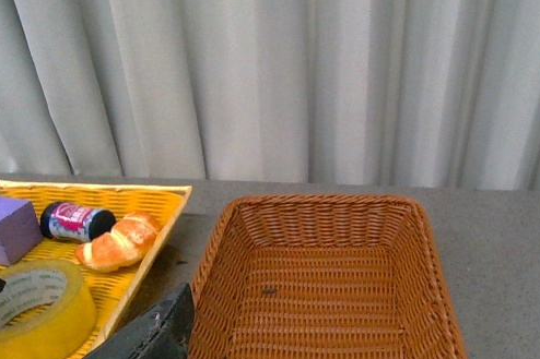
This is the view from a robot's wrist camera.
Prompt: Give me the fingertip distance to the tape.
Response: The fingertips are 400 millimetres from the tape.

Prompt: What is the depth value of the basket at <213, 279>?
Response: The camera is 436 millimetres from the basket.

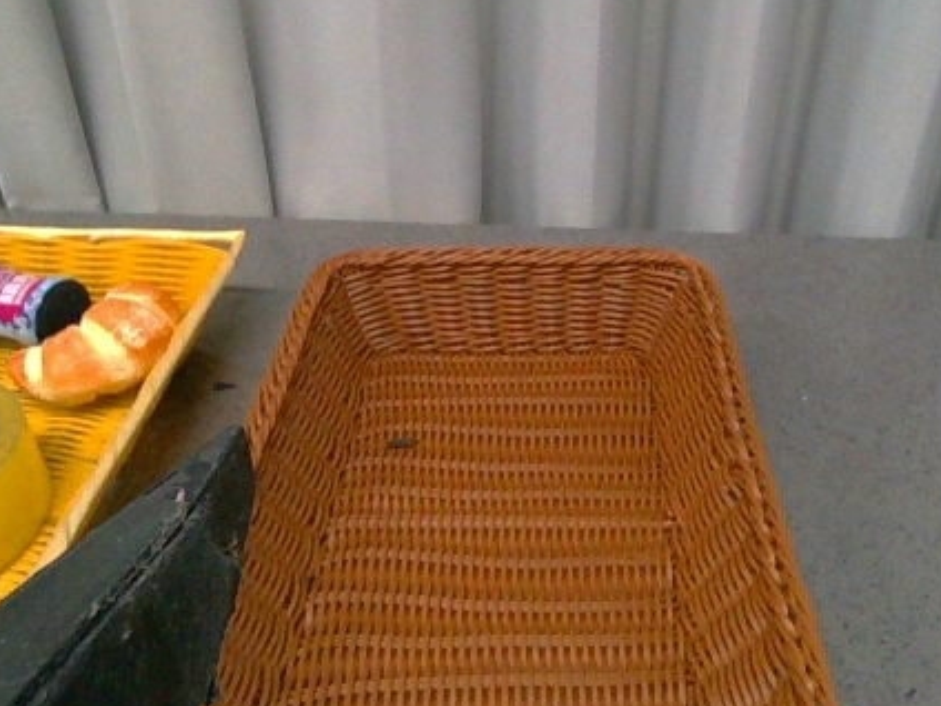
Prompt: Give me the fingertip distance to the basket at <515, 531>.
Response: The fingertips are 351 millimetres from the basket at <515, 531>.

